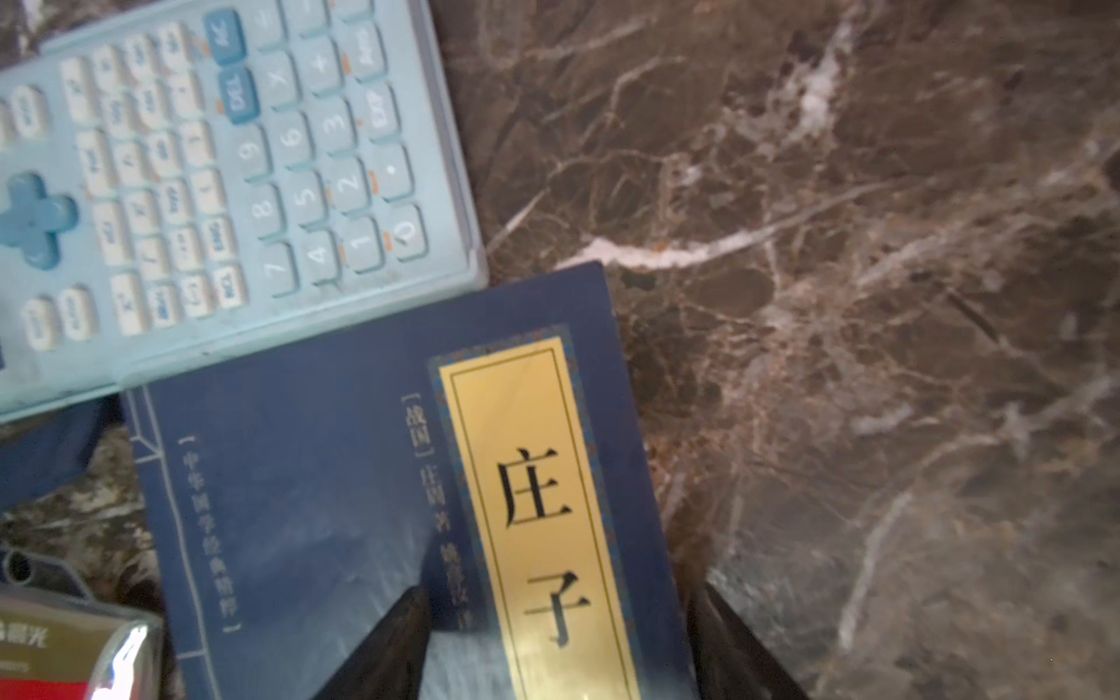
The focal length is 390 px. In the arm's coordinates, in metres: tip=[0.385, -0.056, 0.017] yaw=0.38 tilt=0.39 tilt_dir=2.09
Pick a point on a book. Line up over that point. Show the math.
Book: pixel (414, 448)
Spot straight below the gripper: (558, 575)
Gap right in the image ~ -0.030 m
Gap up in the image ~ 0.032 m
Image right, in the arm's axes = (cos(yaw), sin(yaw)) = (cos(0.38), sin(0.38)) = (0.929, 0.371)
Image up, in the arm's axes = (-sin(yaw), cos(yaw)) = (-0.371, 0.929)
Move = gap right * image right + gap up * image up = -0.030 * (0.929, 0.371) + 0.032 * (-0.371, 0.929) = (-0.040, 0.019) m
New position = tip + move = (0.385, -0.056) + (-0.040, 0.019) = (0.345, -0.037) m
Distance to move = sqrt((-0.040)**2 + 0.019**2) = 0.044 m
Lined up to begin with (within 0.02 m)? 0.044 >= 0.02, so no
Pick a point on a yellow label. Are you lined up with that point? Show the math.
Yellow label: pixel (511, 399)
Spot straight below the gripper: (558, 575)
Gap right in the image ~ -0.009 m
Gap up in the image ~ 0.041 m
Image right, in the arm's axes = (cos(yaw), sin(yaw)) = (cos(0.38), sin(0.38)) = (0.929, 0.371)
Image up, in the arm's axes = (-sin(yaw), cos(yaw)) = (-0.371, 0.929)
Move = gap right * image right + gap up * image up = -0.009 * (0.929, 0.371) + 0.041 * (-0.371, 0.929) = (-0.024, 0.035) m
New position = tip + move = (0.385, -0.056) + (-0.024, 0.035) = (0.361, -0.021) m
Distance to move = sqrt((-0.024)**2 + 0.035**2) = 0.042 m
Lined up (within 0.02 m)? 0.042 >= 0.02, so no
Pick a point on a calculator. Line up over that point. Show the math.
Calculator: pixel (235, 188)
Spot straight below the gripper: (558, 575)
Gap right in the image ~ -0.078 m
Gap up in the image ~ 0.086 m
Image right, in the arm's axes = (cos(yaw), sin(yaw)) = (cos(0.38), sin(0.38)) = (0.929, 0.371)
Image up, in the arm's axes = (-sin(yaw), cos(yaw)) = (-0.371, 0.929)
Move = gap right * image right + gap up * image up = -0.078 * (0.929, 0.371) + 0.086 * (-0.371, 0.929) = (-0.104, 0.051) m
New position = tip + move = (0.385, -0.056) + (-0.104, 0.051) = (0.281, -0.005) m
Distance to move = sqrt((-0.104)**2 + 0.051**2) = 0.116 m
Lined up to begin with (within 0.02 m)? 0.116 >= 0.02, so no
